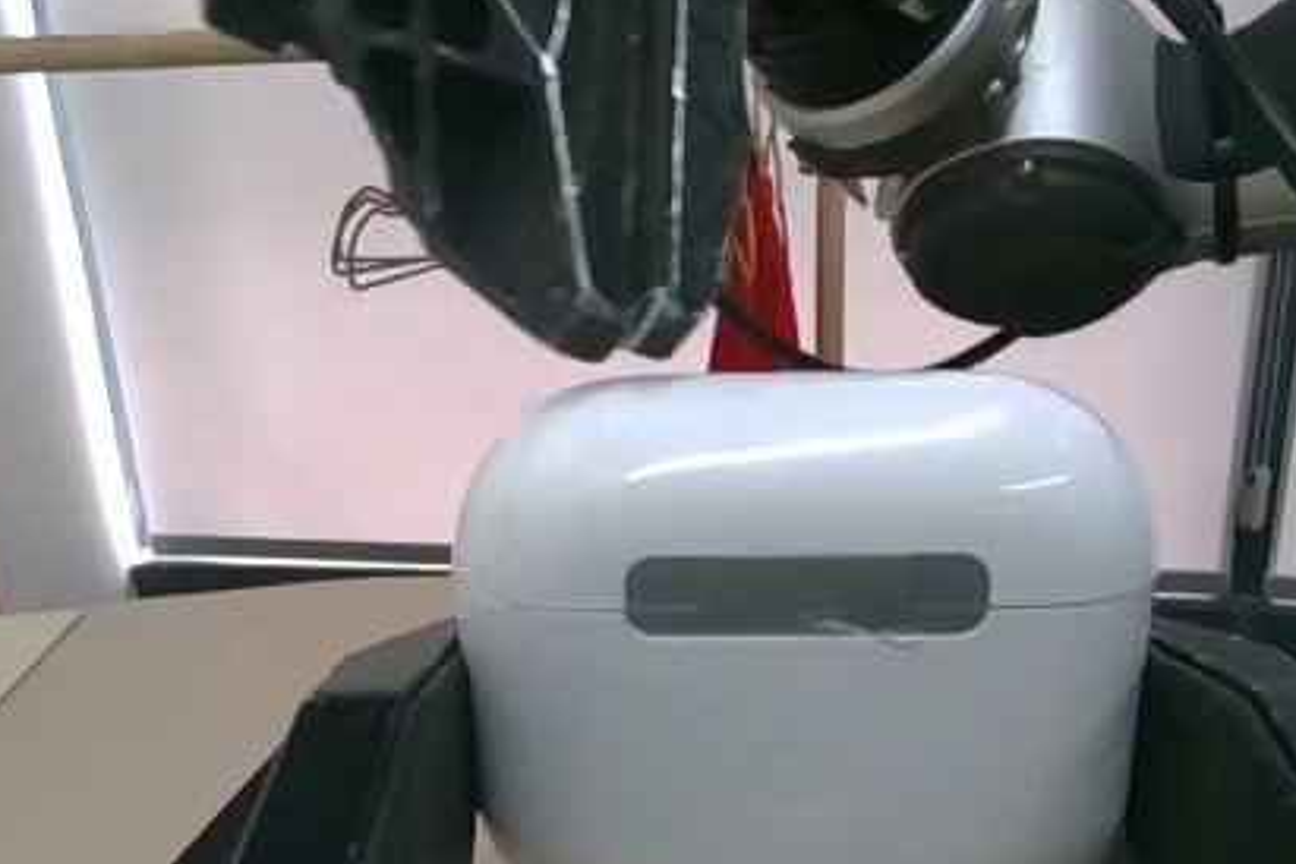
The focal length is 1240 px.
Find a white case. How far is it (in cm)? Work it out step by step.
Pixel: (808, 629)
Opposite edges: (465, 652), (1143, 652)
Size in the image = 1143 - 465 = 678 px
Real size ≈ 4.8 cm
Depth = focal length · real size / size in the image = 1240 · 4.8 / 678 = 8.8 cm
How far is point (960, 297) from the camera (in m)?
0.31
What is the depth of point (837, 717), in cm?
8.7
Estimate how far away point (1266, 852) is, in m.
0.07
